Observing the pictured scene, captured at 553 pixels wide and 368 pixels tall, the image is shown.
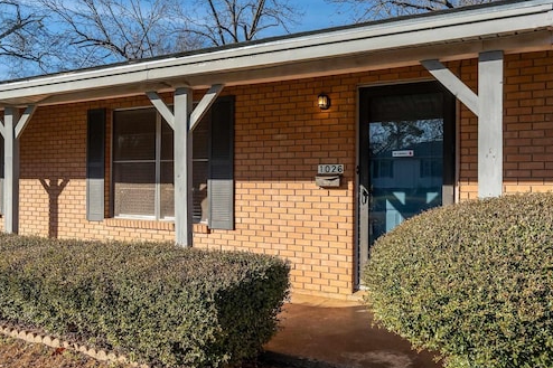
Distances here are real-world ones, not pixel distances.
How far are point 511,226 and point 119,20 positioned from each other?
16.9 m

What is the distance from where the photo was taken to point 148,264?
12.1 feet

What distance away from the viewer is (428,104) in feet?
16.4

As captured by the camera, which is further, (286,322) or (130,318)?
(286,322)

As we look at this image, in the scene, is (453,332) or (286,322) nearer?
(453,332)

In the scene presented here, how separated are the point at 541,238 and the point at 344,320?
2.56 m

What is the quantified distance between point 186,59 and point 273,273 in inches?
93.7

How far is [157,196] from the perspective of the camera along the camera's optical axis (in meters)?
6.64

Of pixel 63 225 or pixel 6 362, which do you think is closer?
pixel 6 362

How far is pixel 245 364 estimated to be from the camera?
3.63 m

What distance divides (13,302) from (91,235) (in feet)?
10.1

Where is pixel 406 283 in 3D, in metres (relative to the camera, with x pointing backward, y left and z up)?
(-2.50, -0.66, -0.50)

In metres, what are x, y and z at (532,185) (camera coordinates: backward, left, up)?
(-4.37, -2.25, -0.01)

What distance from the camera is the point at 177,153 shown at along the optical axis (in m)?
5.06

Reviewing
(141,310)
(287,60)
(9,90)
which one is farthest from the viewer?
(9,90)

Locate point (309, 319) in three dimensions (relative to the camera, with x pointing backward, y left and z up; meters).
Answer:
(-4.62, -0.31, -1.26)

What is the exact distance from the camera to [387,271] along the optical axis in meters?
2.65

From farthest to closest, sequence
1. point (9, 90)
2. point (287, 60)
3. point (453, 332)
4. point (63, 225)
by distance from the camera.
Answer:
point (63, 225)
point (9, 90)
point (287, 60)
point (453, 332)

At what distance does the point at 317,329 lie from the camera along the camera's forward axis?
433cm

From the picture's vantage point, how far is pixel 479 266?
2304 millimetres

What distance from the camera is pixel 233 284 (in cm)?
319

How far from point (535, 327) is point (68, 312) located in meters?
3.09

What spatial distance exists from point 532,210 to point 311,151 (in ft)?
10.2
